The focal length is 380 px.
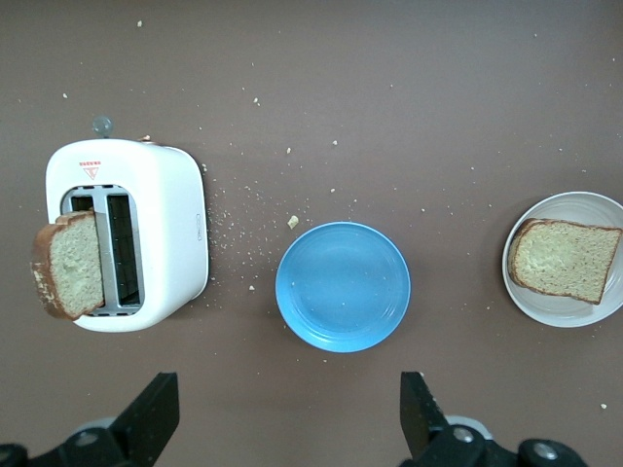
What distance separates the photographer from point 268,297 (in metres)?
0.59

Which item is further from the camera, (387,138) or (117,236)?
(387,138)

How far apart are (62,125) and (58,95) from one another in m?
0.04

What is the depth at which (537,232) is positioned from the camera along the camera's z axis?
1.754 feet

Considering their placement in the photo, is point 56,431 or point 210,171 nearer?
point 210,171

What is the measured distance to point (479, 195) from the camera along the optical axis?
1.814 ft

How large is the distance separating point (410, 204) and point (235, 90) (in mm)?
306

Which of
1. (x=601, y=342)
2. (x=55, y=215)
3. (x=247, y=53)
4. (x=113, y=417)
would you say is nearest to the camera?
(x=55, y=215)

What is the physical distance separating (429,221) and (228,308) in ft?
1.11

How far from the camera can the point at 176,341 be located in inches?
23.72

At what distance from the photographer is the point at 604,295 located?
55.2 cm

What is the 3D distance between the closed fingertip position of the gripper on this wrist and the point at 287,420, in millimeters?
509

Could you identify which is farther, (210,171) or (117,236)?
(210,171)

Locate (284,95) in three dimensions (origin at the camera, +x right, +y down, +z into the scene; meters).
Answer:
(-0.044, -0.206, 0.545)

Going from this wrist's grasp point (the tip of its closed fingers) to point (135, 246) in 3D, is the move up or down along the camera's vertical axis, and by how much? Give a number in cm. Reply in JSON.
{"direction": "up", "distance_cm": 5.2}

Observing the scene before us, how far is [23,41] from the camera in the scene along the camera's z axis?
1.801ft

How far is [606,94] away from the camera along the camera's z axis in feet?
1.73

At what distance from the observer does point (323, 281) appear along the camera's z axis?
0.57 meters

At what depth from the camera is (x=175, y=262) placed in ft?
1.48

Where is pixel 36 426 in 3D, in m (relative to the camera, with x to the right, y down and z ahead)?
(-0.471, 0.320, 0.634)

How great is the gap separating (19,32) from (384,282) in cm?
64.7

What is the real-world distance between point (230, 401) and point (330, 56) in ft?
1.82

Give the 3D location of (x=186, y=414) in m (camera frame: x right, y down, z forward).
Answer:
(-0.212, 0.293, 0.620)

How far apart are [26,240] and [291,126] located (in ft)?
1.49

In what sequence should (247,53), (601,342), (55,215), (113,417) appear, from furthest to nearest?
(113,417)
(601,342)
(247,53)
(55,215)

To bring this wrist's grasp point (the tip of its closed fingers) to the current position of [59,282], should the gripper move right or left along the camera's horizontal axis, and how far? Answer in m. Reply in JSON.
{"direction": "left", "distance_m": 0.238}

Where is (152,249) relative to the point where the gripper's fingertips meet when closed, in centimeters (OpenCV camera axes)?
(-17.0, -4.9, 25.4)
